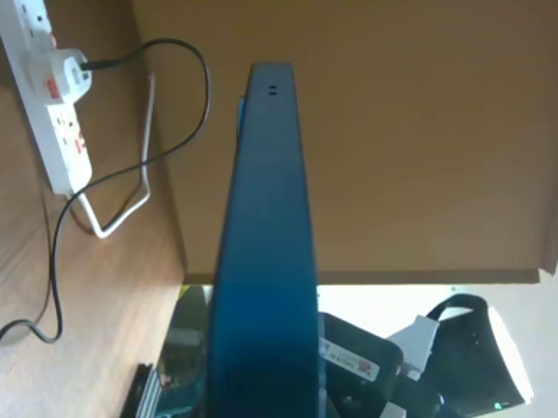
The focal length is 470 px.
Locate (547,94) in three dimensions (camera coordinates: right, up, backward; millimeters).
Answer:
(476, 203, -833)

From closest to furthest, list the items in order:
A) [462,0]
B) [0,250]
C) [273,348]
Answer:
1. [273,348]
2. [0,250]
3. [462,0]

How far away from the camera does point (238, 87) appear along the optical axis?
864 millimetres

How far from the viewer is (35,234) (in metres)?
0.470

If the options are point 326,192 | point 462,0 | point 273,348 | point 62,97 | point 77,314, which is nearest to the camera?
point 273,348

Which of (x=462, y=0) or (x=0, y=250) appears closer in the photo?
(x=0, y=250)

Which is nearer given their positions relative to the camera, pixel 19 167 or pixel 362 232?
pixel 19 167

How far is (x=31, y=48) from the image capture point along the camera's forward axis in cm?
44.6

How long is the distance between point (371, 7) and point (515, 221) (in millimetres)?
522

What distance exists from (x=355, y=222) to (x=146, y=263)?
1.433 feet

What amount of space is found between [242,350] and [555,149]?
0.979 metres

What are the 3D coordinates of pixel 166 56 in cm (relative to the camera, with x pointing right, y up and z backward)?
(-20.1, 27.2, -83.9)

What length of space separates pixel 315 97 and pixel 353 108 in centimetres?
7.5

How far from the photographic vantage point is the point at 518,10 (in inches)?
30.40

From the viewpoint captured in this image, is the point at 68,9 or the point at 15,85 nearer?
the point at 15,85

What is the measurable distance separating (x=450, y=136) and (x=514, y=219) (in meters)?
0.240

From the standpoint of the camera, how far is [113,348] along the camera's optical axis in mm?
636

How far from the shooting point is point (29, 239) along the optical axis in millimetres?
461

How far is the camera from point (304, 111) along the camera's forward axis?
0.876 m

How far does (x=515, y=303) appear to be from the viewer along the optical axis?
121.82 inches

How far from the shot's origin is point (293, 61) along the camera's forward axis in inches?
32.81

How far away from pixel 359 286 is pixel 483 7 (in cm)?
60.8

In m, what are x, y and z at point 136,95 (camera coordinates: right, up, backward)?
(-0.239, 0.189, -0.784)
